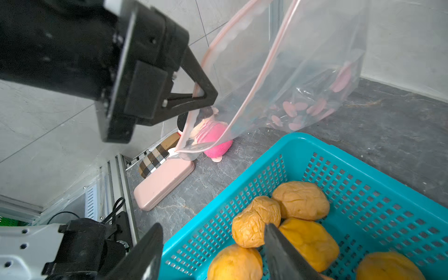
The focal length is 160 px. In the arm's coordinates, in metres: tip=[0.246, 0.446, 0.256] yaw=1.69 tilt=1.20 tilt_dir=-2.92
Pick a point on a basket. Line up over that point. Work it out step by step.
Basket: at (302, 150)
Where the gripper would land: (250, 264)
Error right in the image: about 0.115 m
Error up in the image: about 0.142 m
Image right, in the arm's axes = (cos(yaw), sin(yaw)) = (cos(1.69), sin(1.69)) = (-0.119, 0.993)
Image up, in the arm's axes = (-sin(yaw), cos(yaw)) = (-0.993, -0.119)
Move = error right * image right + error up * image up = 0.115 * (-0.119, 0.993) + 0.142 * (-0.993, -0.119) = (-0.155, 0.097) m
Goal = tip + move = (0.246, 0.446) + (-0.155, 0.097) = (0.091, 0.543) m
Distance to move = sqrt((-0.155)^2 + 0.097^2) = 0.183 m
Lined up before the move (within 0.02 m)? 0.183 >= 0.02, so no
